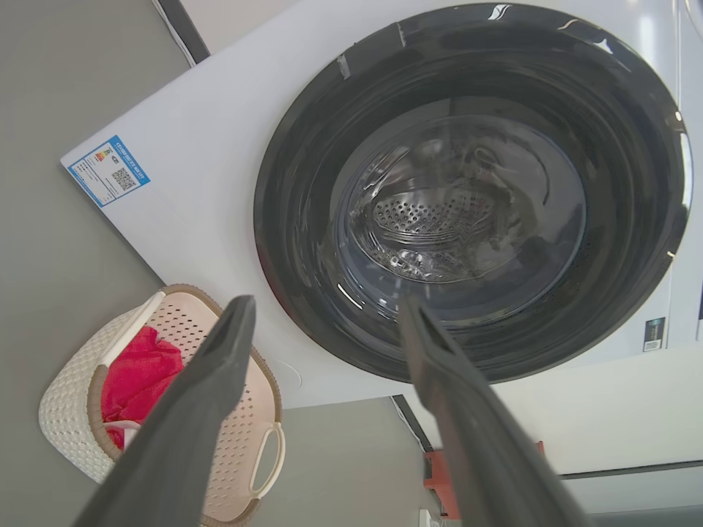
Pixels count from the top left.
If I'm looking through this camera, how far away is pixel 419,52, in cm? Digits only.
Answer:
33.4
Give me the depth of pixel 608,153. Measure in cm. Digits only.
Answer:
37.8
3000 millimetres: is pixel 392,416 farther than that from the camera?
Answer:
No
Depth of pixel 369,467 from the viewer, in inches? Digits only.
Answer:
45.2
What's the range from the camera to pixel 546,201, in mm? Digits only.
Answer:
450
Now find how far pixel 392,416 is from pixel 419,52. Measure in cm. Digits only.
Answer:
139.5
